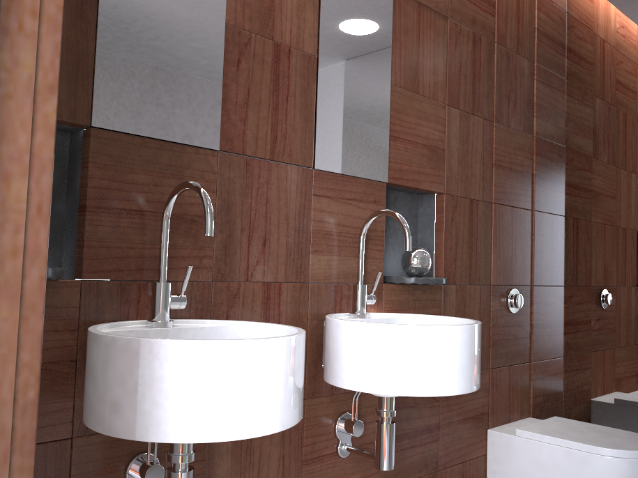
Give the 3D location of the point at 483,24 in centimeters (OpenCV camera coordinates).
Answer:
(63, -83, 235)

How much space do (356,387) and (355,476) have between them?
48 centimetres

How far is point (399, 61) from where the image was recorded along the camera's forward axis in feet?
6.57

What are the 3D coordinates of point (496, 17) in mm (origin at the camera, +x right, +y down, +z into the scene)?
(702, -877, 2413)

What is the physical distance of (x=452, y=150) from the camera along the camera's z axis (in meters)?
2.20

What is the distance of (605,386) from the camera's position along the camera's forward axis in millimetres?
2622

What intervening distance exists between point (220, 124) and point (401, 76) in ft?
2.48

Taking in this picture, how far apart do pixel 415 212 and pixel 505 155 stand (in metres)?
0.50

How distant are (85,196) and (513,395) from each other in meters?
1.86

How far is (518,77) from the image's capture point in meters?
2.52

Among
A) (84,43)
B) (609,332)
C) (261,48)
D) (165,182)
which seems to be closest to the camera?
(84,43)

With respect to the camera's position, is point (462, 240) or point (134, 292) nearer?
point (134, 292)

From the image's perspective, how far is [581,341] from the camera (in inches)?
107

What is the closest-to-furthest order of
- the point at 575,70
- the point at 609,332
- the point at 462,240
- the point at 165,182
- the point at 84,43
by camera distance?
the point at 84,43
the point at 165,182
the point at 462,240
the point at 609,332
the point at 575,70

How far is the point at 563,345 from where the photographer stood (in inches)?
108

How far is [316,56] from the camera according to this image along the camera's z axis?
1.75 metres

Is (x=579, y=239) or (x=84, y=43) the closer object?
(x=84, y=43)

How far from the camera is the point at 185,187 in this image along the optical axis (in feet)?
4.23

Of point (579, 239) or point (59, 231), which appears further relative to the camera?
point (579, 239)

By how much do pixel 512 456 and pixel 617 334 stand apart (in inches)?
30.2

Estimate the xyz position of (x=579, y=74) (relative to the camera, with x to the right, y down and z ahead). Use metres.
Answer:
(1.19, -0.75, 2.78)

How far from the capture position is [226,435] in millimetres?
1033

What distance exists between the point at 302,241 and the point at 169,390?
745 millimetres
